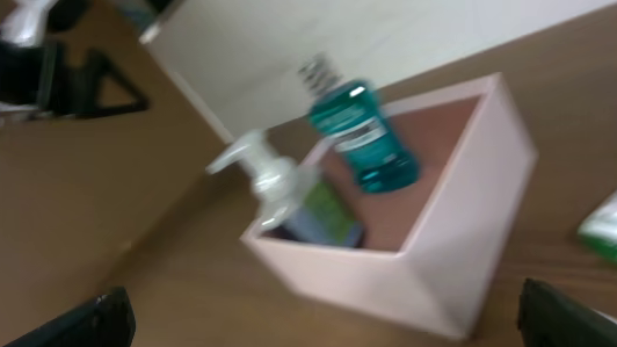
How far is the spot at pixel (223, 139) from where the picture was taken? 46.1 in.
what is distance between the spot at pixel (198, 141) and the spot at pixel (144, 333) 26.3 in.
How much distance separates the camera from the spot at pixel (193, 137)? 43.6 in.
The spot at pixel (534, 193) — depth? 12.2 in.
